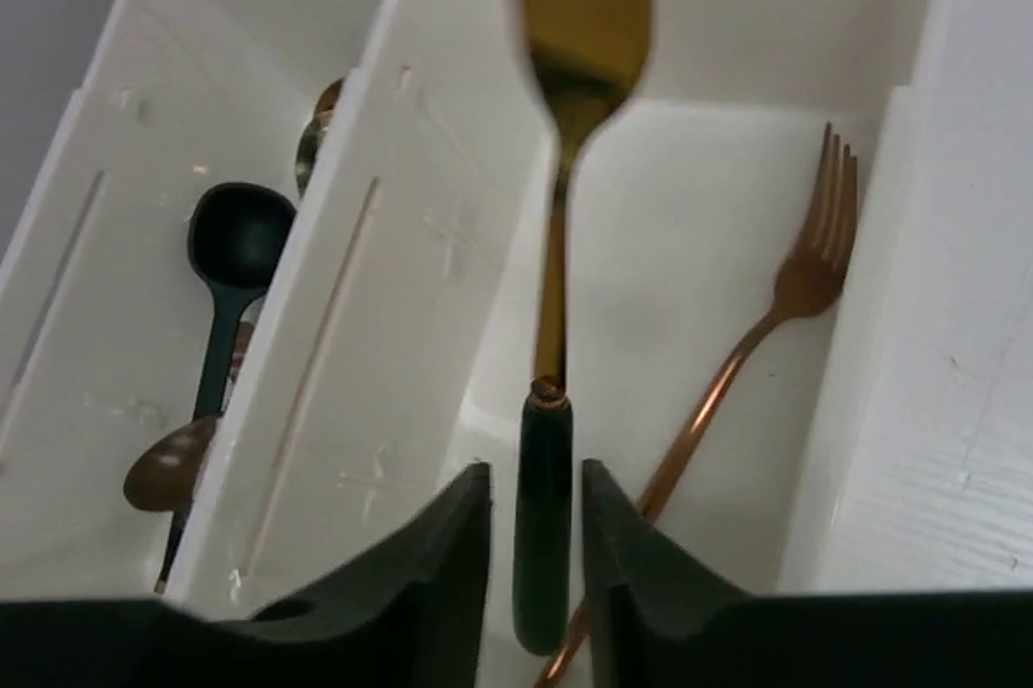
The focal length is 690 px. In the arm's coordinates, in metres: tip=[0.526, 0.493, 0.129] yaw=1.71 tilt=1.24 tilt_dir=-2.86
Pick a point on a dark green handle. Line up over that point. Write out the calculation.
Dark green handle: pixel (544, 504)
Where the gripper would land: (536, 477)
Error right in the image ≈ 0.003 m
Error up in the image ≈ -0.006 m
Image right, in the arm's axes = (cos(yaw), sin(yaw)) = (cos(1.71), sin(1.71)) = (-0.139, 0.990)
Image up, in the arm's axes = (-sin(yaw), cos(yaw)) = (-0.990, -0.139)
Move = error right * image right + error up * image up = 0.003 * (-0.139, 0.990) + (-0.006) * (-0.990, -0.139) = (0.006, 0.004) m
Target = tip + move = (0.526, 0.493) + (0.006, 0.004) = (0.532, 0.497) m
Length of the move = sqrt(0.006^2 + 0.004^2) = 0.007 m
Lined up to begin with (within 0.02 m)? 0.007 < 0.02, so yes
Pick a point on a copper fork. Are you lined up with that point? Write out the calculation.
Copper fork: pixel (814, 269)
Where the gripper would land: (536, 477)
Error right in the image ≈ 0.062 m
Error up in the image ≈ 0.074 m
Image right, in the arm's axes = (cos(yaw), sin(yaw)) = (cos(1.71), sin(1.71)) = (-0.139, 0.990)
Image up, in the arm's axes = (-sin(yaw), cos(yaw)) = (-0.990, -0.139)
Move = error right * image right + error up * image up = 0.062 * (-0.139, 0.990) + 0.074 * (-0.990, -0.139) = (-0.082, 0.051) m
Target = tip + move = (0.526, 0.493) + (-0.082, 0.051) = (0.444, 0.544) m
Length of the move = sqrt((-0.082)^2 + 0.051^2) = 0.097 m
Lined up (within 0.02 m)? 0.097 >= 0.02, so no
